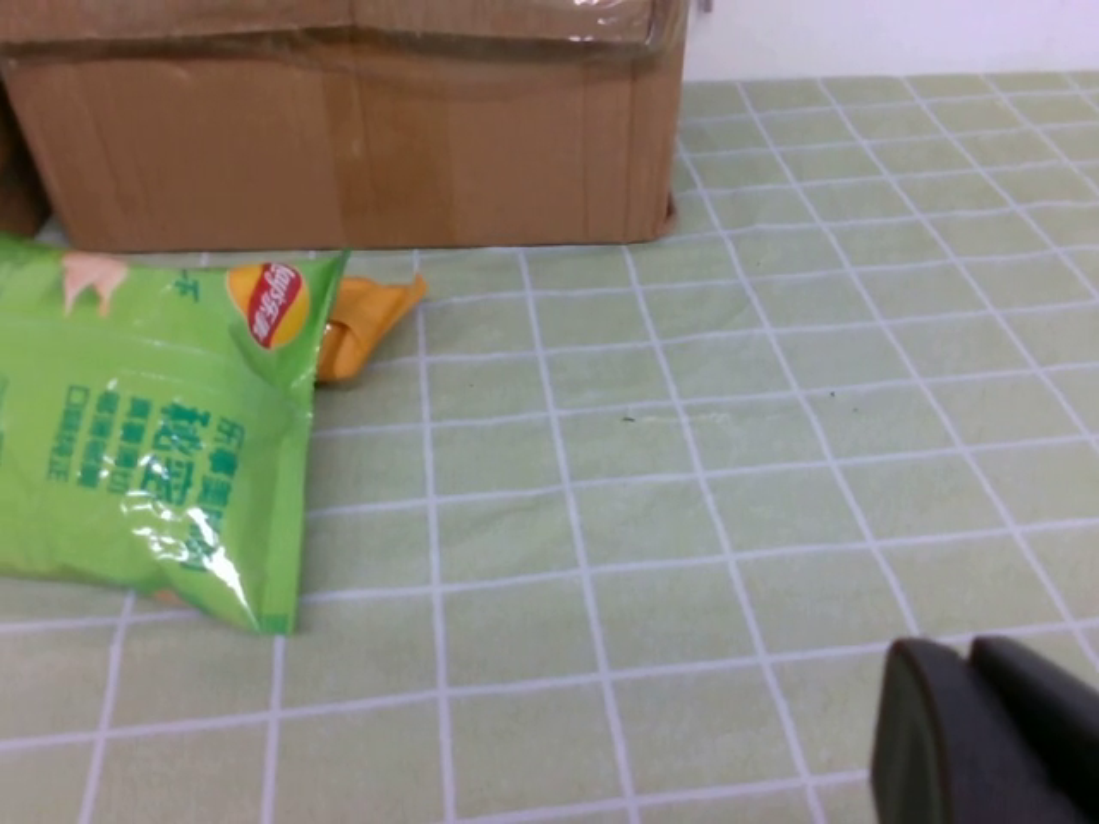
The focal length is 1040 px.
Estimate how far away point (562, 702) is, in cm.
30.6
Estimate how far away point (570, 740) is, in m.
0.297
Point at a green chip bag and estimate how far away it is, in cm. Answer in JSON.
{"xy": [158, 385], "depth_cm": 31.5}
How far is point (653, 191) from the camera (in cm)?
47.6
